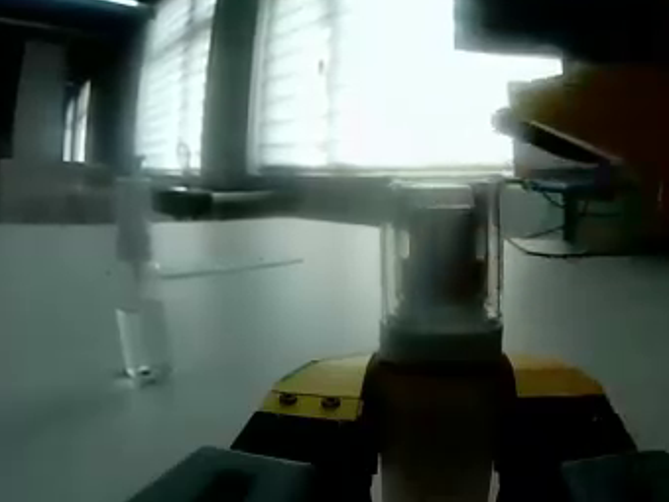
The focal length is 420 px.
how far away is the spot at (77, 89) from the camera in this shot
a. 2.40 m
b. 8.12 m
c. 4.41 m
=> c. 4.41 m
how far away is the pump bottle at pixel (435, 469) from the camera in this shot
a. 0.14 m
b. 0.09 m
c. 0.21 m
=> b. 0.09 m
how far away is the spot at (162, 414) from the camera in this shot
a. 0.77 m
b. 0.20 m
c. 1.51 m
d. 0.39 m
=> b. 0.20 m
how far away is the spot at (333, 75) from the camera in this shot
a. 3.27 m
b. 1.84 m
c. 1.03 m
=> b. 1.84 m
